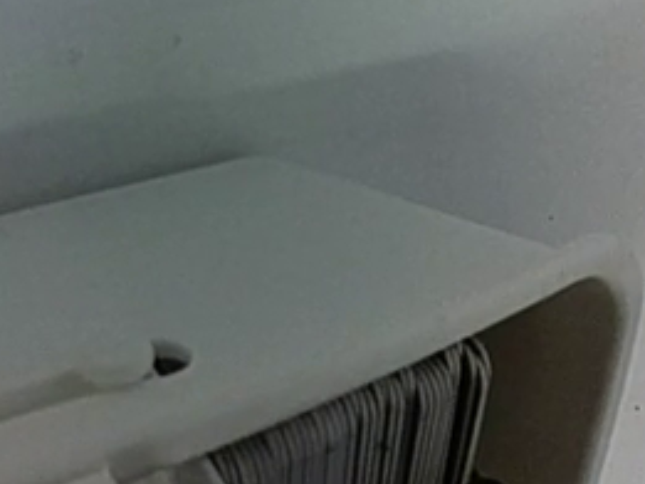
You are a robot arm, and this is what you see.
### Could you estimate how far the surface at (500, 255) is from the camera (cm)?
9.5cm

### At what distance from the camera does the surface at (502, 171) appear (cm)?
17.7cm

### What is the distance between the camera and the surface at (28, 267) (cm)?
9.3cm

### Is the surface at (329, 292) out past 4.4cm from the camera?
yes

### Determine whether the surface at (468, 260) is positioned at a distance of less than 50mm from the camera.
no

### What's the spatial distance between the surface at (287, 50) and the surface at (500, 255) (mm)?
54mm

